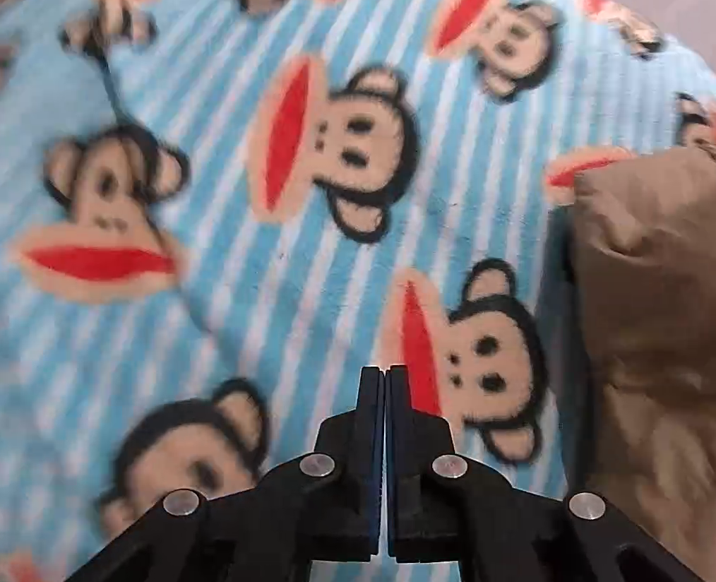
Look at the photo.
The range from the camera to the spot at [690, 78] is 20.1 cm.
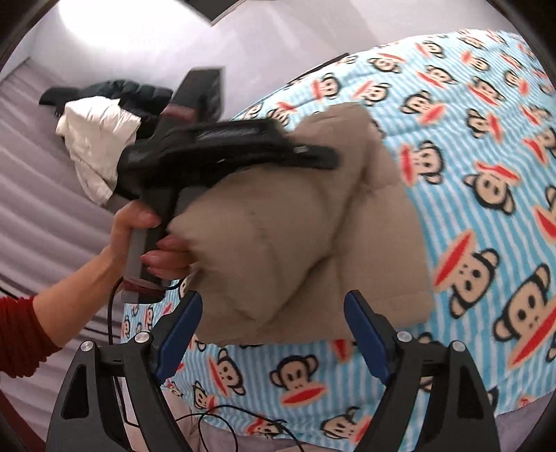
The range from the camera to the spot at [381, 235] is 20.3 cm.
